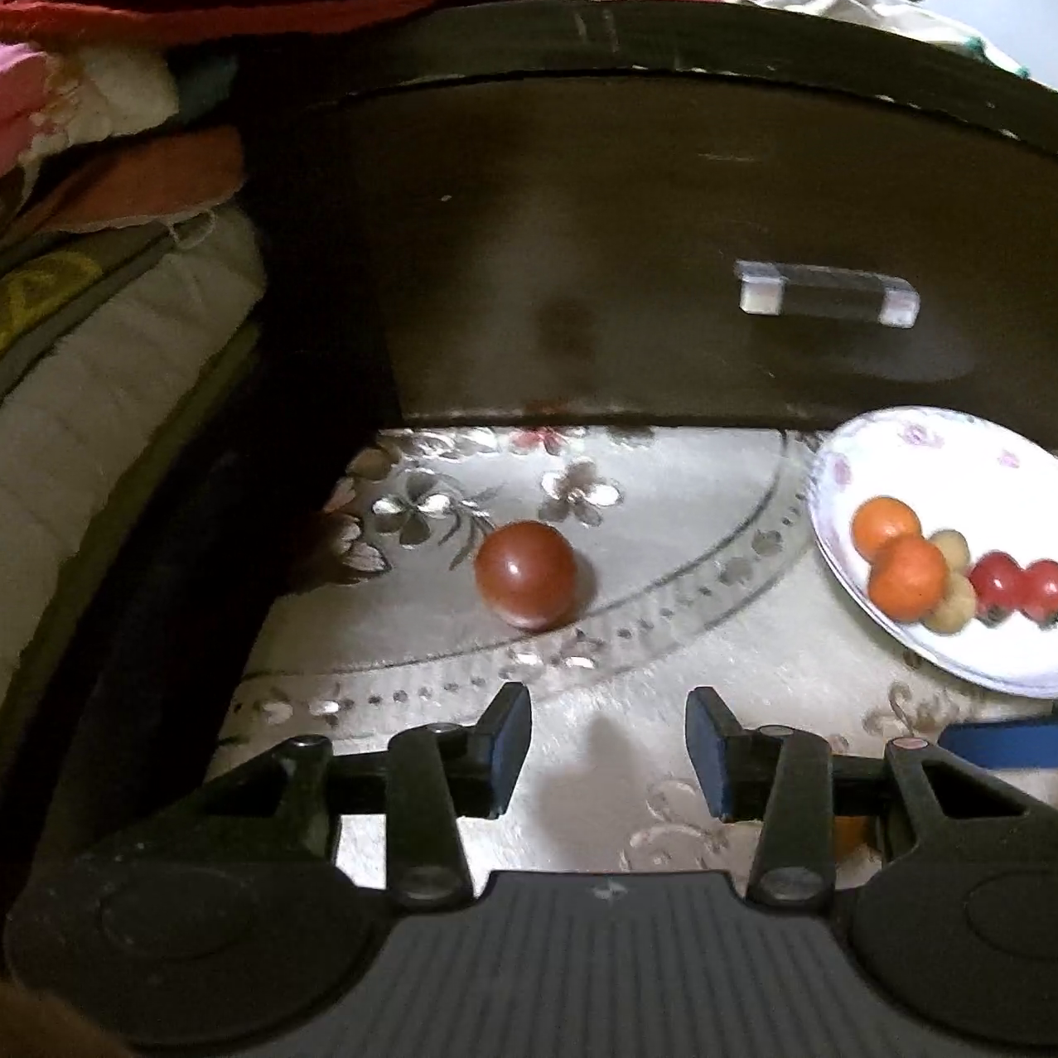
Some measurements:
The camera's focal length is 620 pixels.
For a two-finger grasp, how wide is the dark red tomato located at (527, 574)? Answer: 1.6in
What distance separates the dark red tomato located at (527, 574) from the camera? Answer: 8.9in
